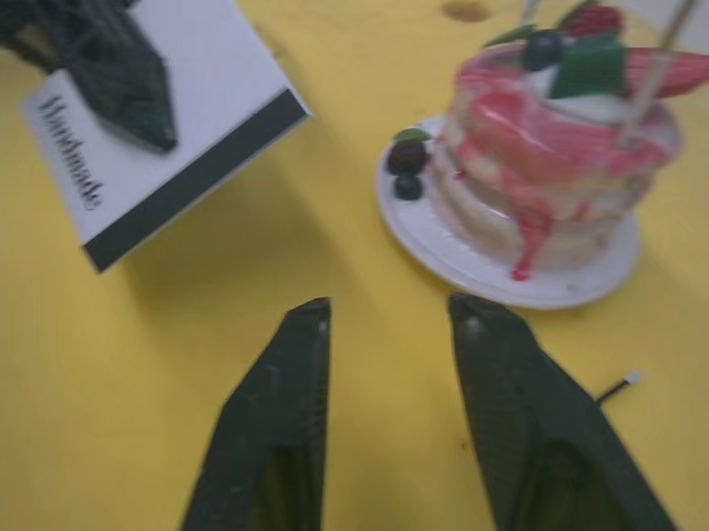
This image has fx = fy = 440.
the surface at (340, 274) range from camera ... 0.18 m
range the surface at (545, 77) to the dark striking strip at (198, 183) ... 0.12 m
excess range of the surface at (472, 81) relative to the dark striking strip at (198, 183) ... 0.03 m
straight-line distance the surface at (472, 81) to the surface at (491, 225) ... 0.05 m
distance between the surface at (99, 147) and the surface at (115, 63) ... 0.03 m
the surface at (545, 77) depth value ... 0.14 m
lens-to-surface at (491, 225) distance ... 0.17 m
